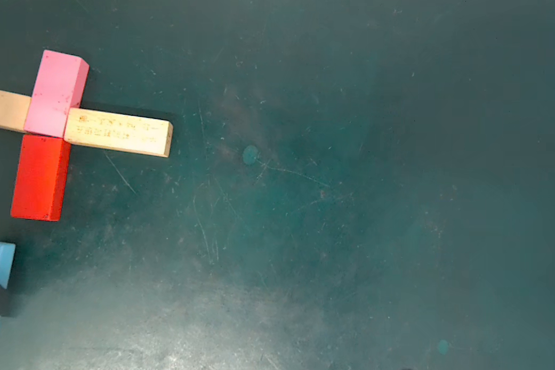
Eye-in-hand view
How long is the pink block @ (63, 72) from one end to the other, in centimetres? Probably 6.3 centimetres.
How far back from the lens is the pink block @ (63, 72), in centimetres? The depth is 28.2 centimetres.
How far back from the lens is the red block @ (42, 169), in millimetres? Maybe 273 millimetres.
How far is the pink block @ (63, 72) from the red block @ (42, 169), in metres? They're about 0.074 metres apart.
